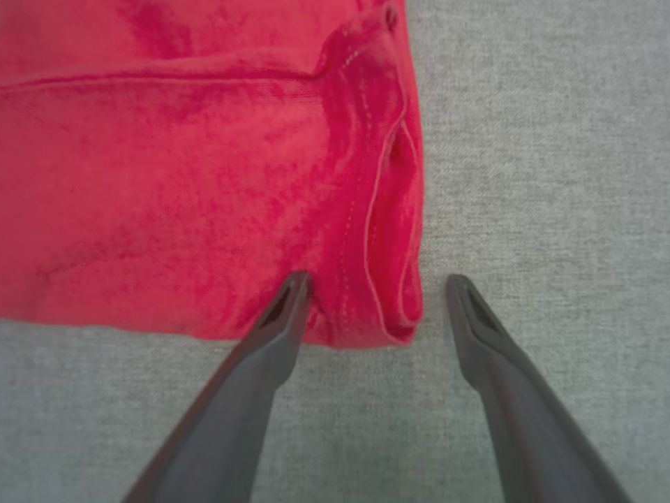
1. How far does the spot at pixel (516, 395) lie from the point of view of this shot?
~64 millimeters
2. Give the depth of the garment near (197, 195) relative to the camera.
~101 millimeters
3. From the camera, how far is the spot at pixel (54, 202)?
~101 millimeters
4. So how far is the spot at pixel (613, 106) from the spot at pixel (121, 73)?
~150 millimeters
